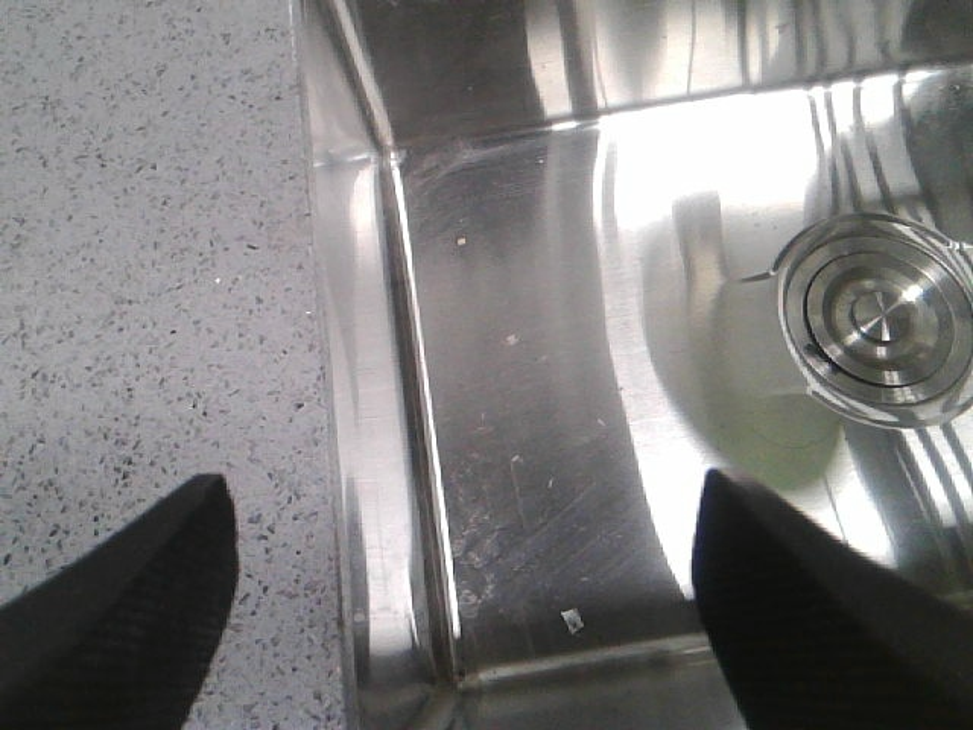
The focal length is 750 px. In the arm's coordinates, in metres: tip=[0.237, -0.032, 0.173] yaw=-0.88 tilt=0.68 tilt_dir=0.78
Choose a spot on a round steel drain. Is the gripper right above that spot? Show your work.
Round steel drain: pixel (876, 300)
Where the gripper would land: (494, 551)
Error right in the picture ~ 0.230 m
Error up in the picture ~ 0.147 m
Picture right, in the arm's axes = (cos(yaw), sin(yaw)) = (cos(-0.88), sin(-0.88)) = (0.637, -0.771)
Picture up, in the arm's axes = (-sin(yaw), cos(yaw)) = (0.771, 0.637)
Move = error right * picture right + error up * picture up = 0.230 * (0.637, -0.771) + 0.147 * (0.771, 0.637) = (0.260, -0.084) m
Goal = tip + move = (0.237, -0.032) + (0.260, -0.084) = (0.497, -0.116) m
Length of the move = sqrt(0.260**2 + (-0.084)**2) = 0.273 m
Lined up (within 0.02 m)? 0.273 >= 0.02, so no
